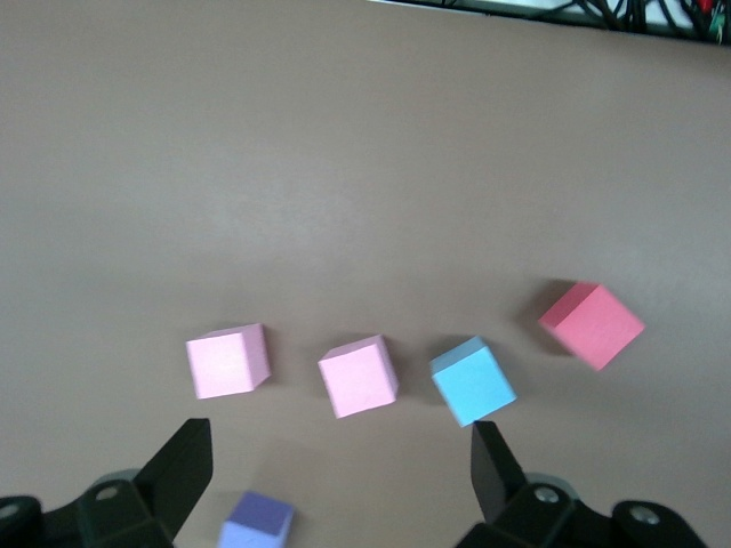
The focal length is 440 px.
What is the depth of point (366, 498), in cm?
51.4
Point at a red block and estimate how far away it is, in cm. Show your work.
Position in the image: (593, 324)
Edges: (562, 295), (620, 350)
Size in the image = sqrt((620 - 562)^2 + (350 - 295)^2) = 80 px
True size: about 7.7 cm
Depth = focal length * true size / size in the image = 440 * 7.7 / 80 = 42.4 cm
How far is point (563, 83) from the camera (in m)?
0.465
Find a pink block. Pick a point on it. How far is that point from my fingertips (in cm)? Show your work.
Where the fingertips would meet: at (341, 446), depth: about 16.4 cm
Pink block: at (229, 360), depth: about 46.0 cm
Ahead = object depth - fingertip depth = 46.0 - 16.4 = 29.6 cm
Right of the fingertips: about -13.6 cm
Down from the fingertips: about 2.2 cm
Distance = sqrt(ahead^2 + right^2 + down^2) = sqrt(29.6^2 + (-13.6)^2 + 2.2^2) = 32.6 cm
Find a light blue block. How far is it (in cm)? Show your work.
Position in the image: (473, 381)
Edges: (452, 348), (489, 414)
Size in the image = sqrt((489 - 452)^2 + (414 - 348)^2) = 76 px
True size: about 7.7 cm
Depth = focal length * true size / size in the image = 440 * 7.7 / 76 = 44.6 cm
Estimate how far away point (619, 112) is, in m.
0.461
